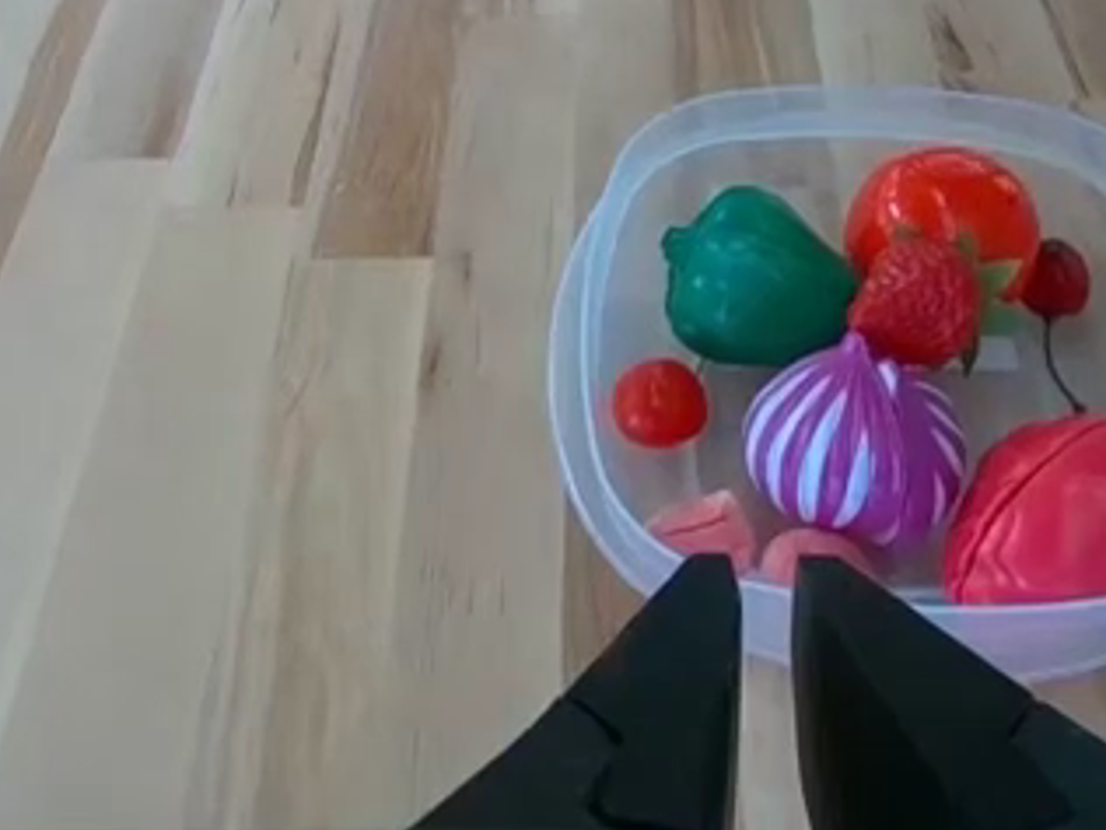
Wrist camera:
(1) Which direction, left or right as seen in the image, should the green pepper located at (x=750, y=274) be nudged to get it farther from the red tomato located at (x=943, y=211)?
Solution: left
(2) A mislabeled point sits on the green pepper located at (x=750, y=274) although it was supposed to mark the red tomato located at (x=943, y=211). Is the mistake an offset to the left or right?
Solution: left
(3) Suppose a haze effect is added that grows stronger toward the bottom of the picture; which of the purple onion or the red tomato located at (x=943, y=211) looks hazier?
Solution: the purple onion
